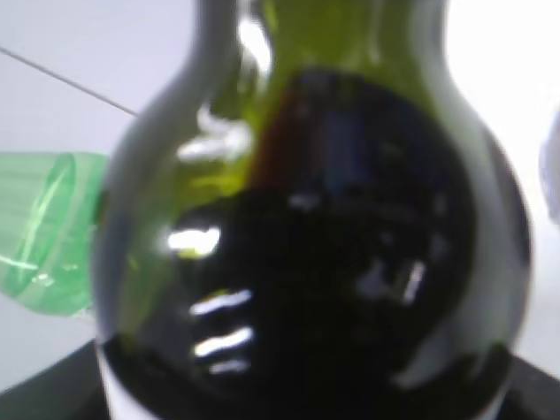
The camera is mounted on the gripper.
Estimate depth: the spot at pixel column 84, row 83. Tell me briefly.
The depth of the spot at pixel column 84, row 83 is 0.372 meters.
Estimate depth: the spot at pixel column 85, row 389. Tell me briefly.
The depth of the spot at pixel column 85, row 389 is 0.070 meters.
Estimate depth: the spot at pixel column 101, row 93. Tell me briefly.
The depth of the spot at pixel column 101, row 93 is 0.376 meters.
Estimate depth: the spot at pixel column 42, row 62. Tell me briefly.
The depth of the spot at pixel column 42, row 62 is 0.359 meters.
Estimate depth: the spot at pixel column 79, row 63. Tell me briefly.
The depth of the spot at pixel column 79, row 63 is 0.370 meters.
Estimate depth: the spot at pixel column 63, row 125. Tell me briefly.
The depth of the spot at pixel column 63, row 125 is 0.361 meters.
